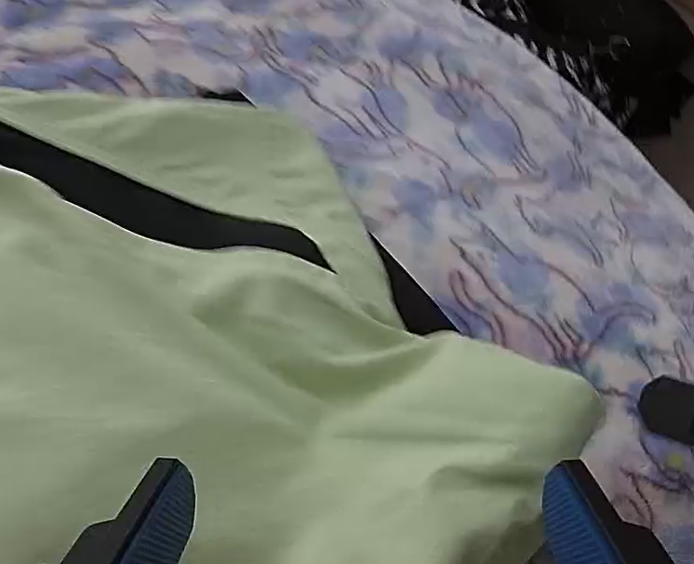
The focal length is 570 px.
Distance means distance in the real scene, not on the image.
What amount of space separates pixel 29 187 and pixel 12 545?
0.491ft

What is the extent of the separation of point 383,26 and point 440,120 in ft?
0.409

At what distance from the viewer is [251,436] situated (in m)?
0.190

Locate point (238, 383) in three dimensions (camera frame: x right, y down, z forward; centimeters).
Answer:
(-3.9, 3.6, 20.3)

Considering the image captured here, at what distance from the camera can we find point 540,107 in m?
0.480

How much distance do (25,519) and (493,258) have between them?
0.287 metres

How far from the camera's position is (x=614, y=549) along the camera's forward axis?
0.257 ft

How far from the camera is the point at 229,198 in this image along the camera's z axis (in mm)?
274

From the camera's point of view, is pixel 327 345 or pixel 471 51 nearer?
pixel 327 345

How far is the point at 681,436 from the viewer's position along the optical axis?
15.1cm

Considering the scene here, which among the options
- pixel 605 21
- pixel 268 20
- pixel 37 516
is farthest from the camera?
pixel 605 21

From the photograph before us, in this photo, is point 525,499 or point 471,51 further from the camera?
point 471,51

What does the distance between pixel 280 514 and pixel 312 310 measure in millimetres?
83

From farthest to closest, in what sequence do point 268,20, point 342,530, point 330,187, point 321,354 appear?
1. point 268,20
2. point 330,187
3. point 321,354
4. point 342,530

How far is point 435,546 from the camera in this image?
16.5 cm

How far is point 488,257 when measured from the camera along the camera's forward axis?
342mm

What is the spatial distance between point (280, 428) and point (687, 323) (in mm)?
320

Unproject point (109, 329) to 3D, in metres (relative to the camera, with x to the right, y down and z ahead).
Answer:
(-0.085, 0.016, 0.193)

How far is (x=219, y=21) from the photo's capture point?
0.438 meters

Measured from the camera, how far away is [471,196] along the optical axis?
0.378 meters

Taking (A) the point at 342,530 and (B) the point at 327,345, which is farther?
(B) the point at 327,345

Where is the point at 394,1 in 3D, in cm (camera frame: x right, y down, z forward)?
(4.6, -28.1, 52.5)

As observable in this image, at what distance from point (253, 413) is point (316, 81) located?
298 millimetres
